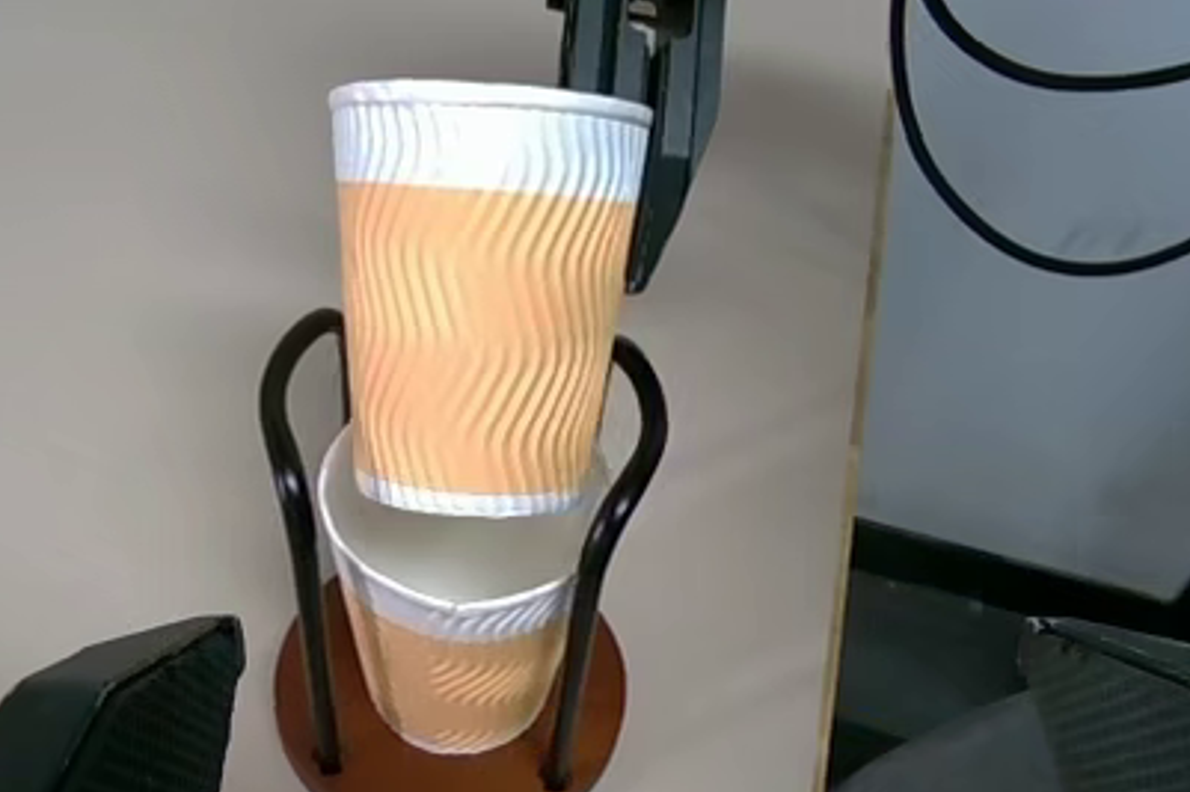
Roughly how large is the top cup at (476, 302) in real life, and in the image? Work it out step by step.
Real size ≈ 8.2 cm
Edges: (462, 515), (492, 86)
Size in the image = √((492 − 462)² + (515 − 86)²) = 430 px
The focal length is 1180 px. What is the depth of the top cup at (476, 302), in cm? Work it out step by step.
Depth = focal length × real size ÷ size in the image = 1180 × 8.2 ÷ 430 = 22.5 cm
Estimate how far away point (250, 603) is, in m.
0.37
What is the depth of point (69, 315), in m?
0.44
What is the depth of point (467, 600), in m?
0.27
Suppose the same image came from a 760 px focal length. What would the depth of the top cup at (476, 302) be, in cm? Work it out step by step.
Depth = focal length × real size ÷ size in the image = 760 × 8.2 ÷ 430 = 14.5 cm
